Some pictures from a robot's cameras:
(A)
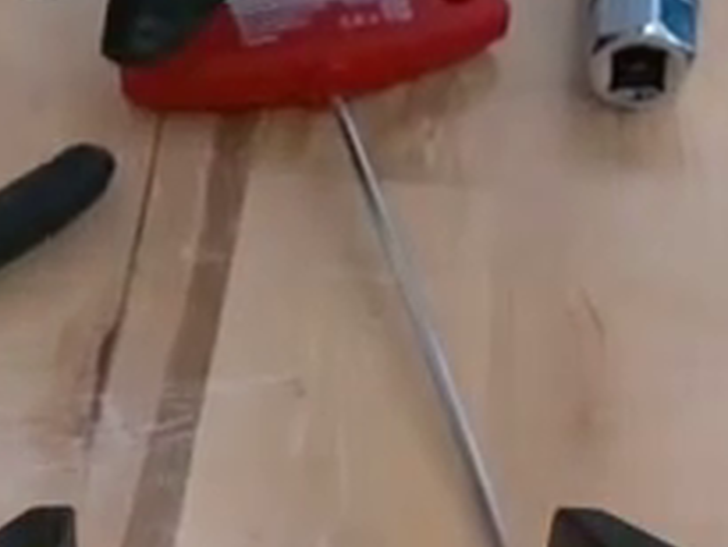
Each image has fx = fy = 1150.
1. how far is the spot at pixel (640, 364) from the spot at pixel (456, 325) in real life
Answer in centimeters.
As the crow flies, the spot at pixel (456, 325) to the spot at pixel (640, 364) is 3.1cm.
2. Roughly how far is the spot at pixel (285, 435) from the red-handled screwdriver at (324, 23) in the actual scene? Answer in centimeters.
From the spot at pixel (285, 435) to the red-handled screwdriver at (324, 23) it is 8.7cm.
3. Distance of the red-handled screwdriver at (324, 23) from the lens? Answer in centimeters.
In this image, the depth of the red-handled screwdriver at (324, 23) is roughly 22.8cm.
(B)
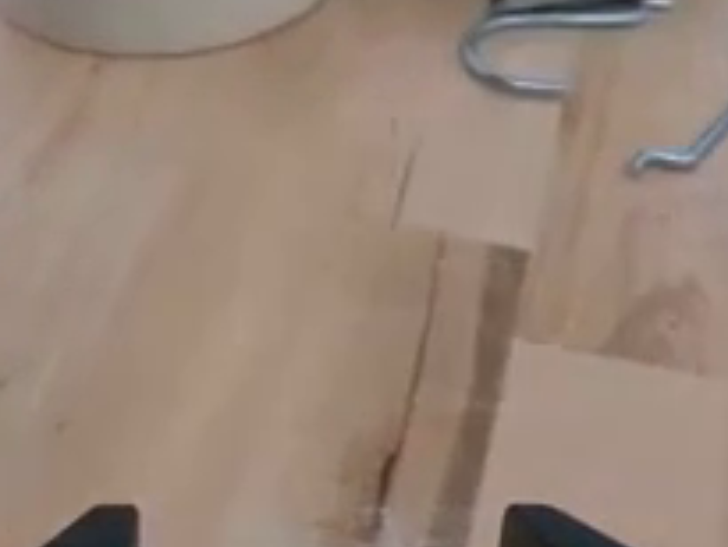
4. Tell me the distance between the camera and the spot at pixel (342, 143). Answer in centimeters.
Looking through the camera, the spot at pixel (342, 143) is about 31.2cm away.
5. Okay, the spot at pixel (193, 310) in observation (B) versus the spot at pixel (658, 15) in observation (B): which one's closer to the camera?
From the camera's viewpoint, the closer of the spot at pixel (193, 310) in observation (B) and the spot at pixel (658, 15) in observation (B) is the spot at pixel (193, 310) in observation (B).
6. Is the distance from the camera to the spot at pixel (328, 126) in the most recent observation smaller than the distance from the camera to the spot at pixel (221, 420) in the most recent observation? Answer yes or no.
No
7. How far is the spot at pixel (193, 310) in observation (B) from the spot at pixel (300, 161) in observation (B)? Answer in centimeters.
The distance from the spot at pixel (193, 310) in observation (B) to the spot at pixel (300, 161) in observation (B) is 6.2cm.
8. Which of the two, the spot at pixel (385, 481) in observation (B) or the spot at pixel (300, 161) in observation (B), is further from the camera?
As for the spot at pixel (385, 481) in observation (B) and the spot at pixel (300, 161) in observation (B), the farther away is the spot at pixel (300, 161) in observation (B).
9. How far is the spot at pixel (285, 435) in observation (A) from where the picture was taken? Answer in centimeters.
The spot at pixel (285, 435) in observation (A) is at a depth of 18.3cm.
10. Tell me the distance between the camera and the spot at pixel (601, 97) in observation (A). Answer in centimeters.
From the lens, the spot at pixel (601, 97) in observation (A) is about 23.5cm away.
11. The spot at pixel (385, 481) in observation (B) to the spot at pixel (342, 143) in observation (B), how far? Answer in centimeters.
The straight-line distance between the spot at pixel (385, 481) in observation (B) and the spot at pixel (342, 143) in observation (B) is 11.4cm.
